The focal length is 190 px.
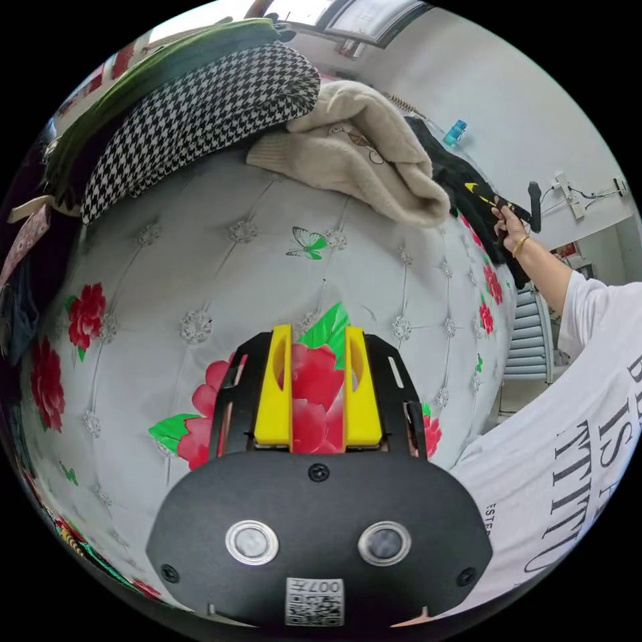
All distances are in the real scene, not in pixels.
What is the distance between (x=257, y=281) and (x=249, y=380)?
3.11 inches

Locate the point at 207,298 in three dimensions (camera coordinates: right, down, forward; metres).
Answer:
(-0.081, -0.020, 0.116)

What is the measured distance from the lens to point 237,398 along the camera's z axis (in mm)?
72

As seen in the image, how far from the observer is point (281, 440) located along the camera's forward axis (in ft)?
0.20

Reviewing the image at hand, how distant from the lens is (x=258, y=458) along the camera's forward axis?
0.05m

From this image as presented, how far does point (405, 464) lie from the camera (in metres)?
0.05

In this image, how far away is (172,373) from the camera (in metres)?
0.10

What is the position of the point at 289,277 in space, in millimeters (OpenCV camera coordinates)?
(-26, -38, 142)

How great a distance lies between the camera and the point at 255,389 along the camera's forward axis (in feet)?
0.25

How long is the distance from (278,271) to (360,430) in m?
0.12

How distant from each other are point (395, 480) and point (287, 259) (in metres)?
0.15

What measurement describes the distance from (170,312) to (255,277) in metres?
0.07

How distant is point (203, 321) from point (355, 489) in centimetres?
12.6

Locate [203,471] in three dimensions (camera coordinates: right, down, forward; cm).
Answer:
(-3.8, 4.5, 4.1)

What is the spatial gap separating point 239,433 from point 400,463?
0.189 feet

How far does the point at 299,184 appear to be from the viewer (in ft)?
0.55

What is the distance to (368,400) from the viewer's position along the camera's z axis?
7.5cm

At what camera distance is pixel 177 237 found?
11.7 cm
